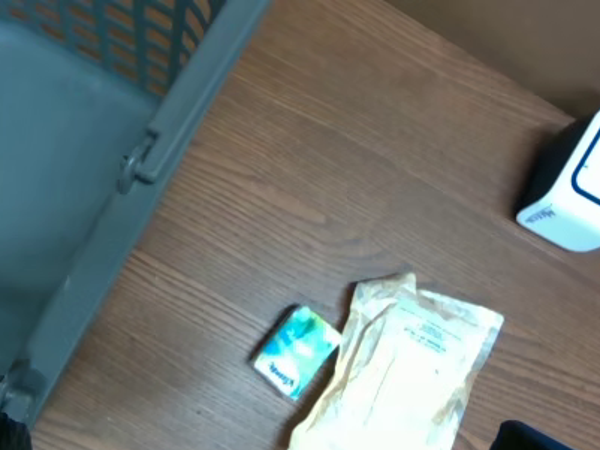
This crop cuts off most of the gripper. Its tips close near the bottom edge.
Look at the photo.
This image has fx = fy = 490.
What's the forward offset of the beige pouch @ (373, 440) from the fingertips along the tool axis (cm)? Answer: The beige pouch @ (373, 440): 25.4 centimeters.
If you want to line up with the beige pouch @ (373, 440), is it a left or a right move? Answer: Right, I think.
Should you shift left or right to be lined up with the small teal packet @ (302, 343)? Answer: I'm going with right.
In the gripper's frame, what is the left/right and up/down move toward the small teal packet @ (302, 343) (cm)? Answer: It's 4.5 centimeters to the right and 18.0 centimeters down in the gripper's frame.
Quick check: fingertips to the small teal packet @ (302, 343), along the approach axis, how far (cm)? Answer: Roughly 29.6 centimeters ahead of the tips.
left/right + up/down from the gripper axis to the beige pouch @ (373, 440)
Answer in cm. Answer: The alignment correction needed for the beige pouch @ (373, 440) in the gripper's frame is 10.8 centimeters to the right and 25.7 centimeters down.
